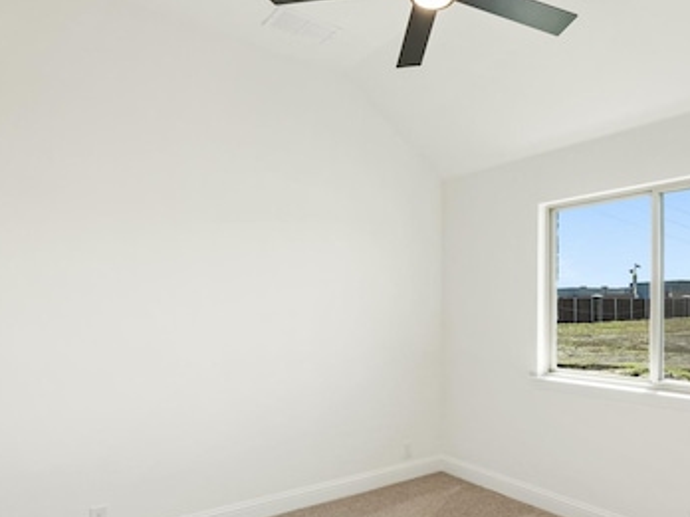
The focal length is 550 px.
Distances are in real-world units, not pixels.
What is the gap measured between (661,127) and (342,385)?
2.68m

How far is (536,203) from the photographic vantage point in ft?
12.5

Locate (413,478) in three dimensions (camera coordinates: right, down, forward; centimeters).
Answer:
(56, 178, 425)

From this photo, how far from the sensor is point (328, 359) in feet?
13.0

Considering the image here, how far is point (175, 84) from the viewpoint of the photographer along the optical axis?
3559 millimetres

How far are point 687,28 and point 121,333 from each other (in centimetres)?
334

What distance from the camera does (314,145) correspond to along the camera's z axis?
4.04 metres

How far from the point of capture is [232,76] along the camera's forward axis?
148 inches

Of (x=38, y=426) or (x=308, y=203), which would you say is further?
(x=308, y=203)

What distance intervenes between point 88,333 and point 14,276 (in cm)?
44

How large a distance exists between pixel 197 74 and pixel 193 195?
0.74m

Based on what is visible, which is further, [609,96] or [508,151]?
[508,151]

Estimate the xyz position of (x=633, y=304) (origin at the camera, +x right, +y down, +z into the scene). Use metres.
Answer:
(1.88, 0.30, 3.35)

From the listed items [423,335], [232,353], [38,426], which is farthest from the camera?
[423,335]

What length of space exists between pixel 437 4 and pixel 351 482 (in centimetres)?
320

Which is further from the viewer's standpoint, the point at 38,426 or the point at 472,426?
the point at 472,426

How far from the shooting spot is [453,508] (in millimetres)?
3632

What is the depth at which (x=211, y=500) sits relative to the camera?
11.3 ft

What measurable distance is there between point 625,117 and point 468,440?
2.62 m

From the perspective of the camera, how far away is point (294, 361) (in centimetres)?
383

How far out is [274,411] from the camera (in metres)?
3.72

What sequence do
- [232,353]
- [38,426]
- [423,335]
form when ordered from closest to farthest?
[38,426] → [232,353] → [423,335]

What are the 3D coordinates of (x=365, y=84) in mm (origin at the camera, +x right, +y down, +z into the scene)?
(180, -1264, 4205)
